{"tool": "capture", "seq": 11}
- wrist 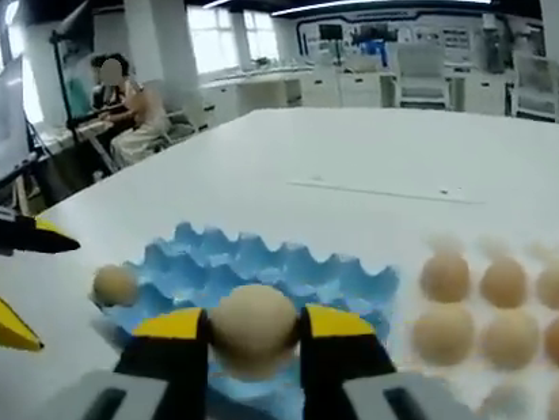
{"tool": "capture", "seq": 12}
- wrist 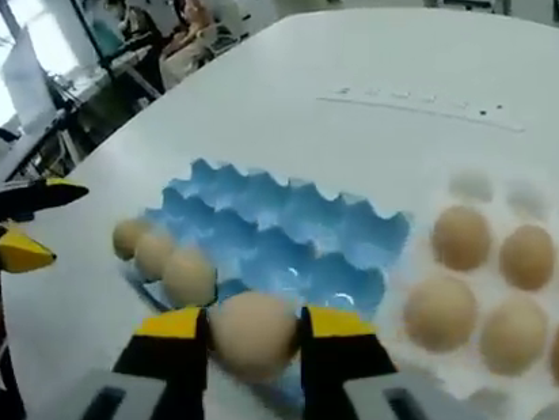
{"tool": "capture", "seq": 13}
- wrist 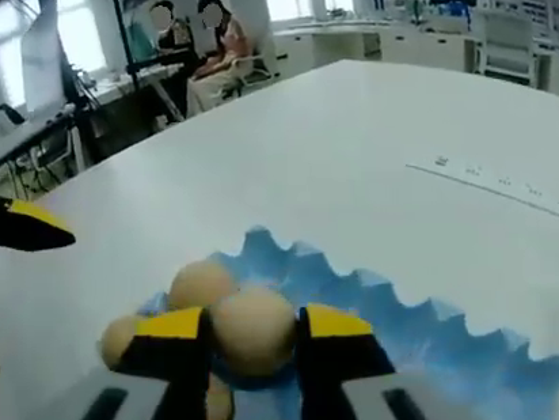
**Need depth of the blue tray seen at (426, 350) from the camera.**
0.12 meters

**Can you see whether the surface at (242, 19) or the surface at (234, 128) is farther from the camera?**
The surface at (242, 19)

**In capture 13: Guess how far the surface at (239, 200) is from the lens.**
0.29 meters

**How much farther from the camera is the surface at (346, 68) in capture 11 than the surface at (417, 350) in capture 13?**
2.25 meters

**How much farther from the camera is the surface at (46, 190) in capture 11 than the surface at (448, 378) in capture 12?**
0.50 meters

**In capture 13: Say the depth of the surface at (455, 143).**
0.32 meters

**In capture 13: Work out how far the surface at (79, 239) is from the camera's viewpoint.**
0.27 meters

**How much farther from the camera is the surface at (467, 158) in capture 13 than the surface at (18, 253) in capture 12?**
0.17 meters

